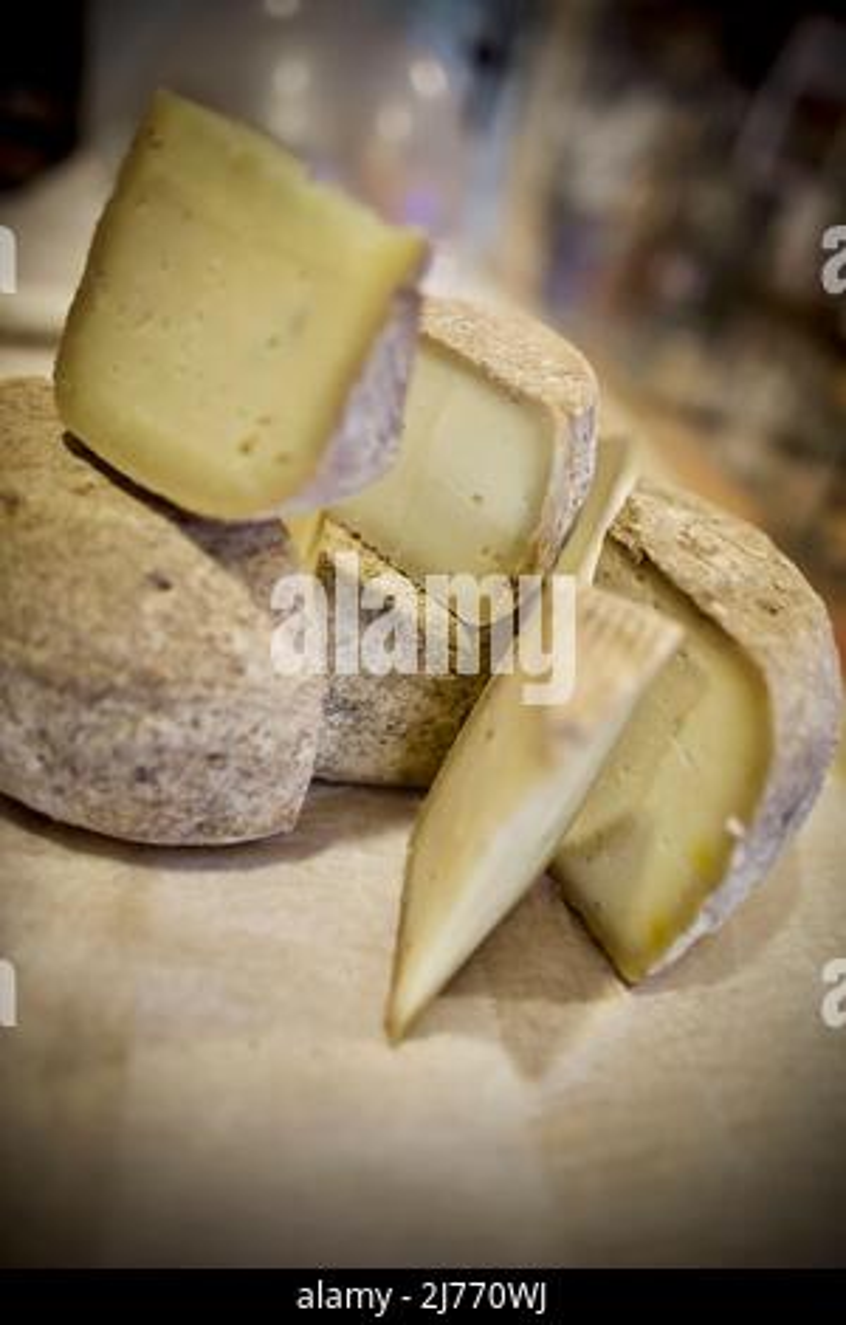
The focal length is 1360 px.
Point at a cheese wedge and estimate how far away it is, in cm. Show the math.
Location: (517, 793)
Opposite edges: (387, 1024), (630, 607)
Span in the image = sqrt((630 - 387)^2 + (1024 - 607)^2) = 483 px
Physical span: about 10.5 cm
Depth = focal length * physical span / span in the image = 1360 * 10.5 / 483 = 29.6 cm
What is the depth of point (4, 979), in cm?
29.0
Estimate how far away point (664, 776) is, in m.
0.328
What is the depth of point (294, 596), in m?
0.319
